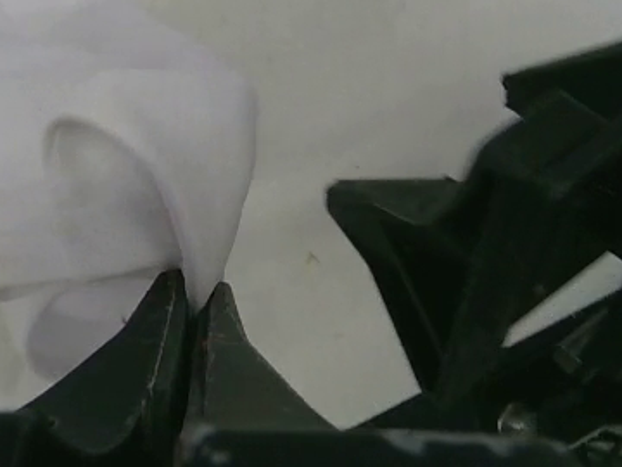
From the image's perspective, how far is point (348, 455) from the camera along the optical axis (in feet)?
0.11

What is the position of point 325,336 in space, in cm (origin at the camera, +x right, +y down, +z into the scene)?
(0.8, 6.1, 41.0)

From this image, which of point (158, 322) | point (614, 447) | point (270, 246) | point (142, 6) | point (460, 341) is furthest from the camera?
point (614, 447)

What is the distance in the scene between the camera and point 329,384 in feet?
1.35

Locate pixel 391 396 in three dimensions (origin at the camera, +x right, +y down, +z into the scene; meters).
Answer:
(0.048, 0.100, 0.432)

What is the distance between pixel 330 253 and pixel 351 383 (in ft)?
0.26

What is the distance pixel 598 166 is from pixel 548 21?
36.6 cm

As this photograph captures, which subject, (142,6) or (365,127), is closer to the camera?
(142,6)

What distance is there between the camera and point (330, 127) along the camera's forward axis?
405 millimetres

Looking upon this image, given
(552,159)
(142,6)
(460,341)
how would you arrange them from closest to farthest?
(552,159), (460,341), (142,6)

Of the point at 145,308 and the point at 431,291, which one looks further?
the point at 431,291

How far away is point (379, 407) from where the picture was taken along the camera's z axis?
42.8 centimetres

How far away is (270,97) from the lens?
38.8cm

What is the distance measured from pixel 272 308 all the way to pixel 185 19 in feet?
0.56

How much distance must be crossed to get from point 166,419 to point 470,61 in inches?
16.12

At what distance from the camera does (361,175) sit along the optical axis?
41.5 cm

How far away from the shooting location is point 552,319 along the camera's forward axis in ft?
1.57

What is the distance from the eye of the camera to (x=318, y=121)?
40.2 cm

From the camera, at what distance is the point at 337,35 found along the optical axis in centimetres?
40.4

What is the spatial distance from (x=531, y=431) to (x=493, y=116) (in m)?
0.20

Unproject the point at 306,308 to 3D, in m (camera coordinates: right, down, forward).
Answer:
(-0.004, 0.044, 0.404)

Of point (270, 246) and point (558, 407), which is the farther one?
point (558, 407)

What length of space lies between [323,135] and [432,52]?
92 millimetres
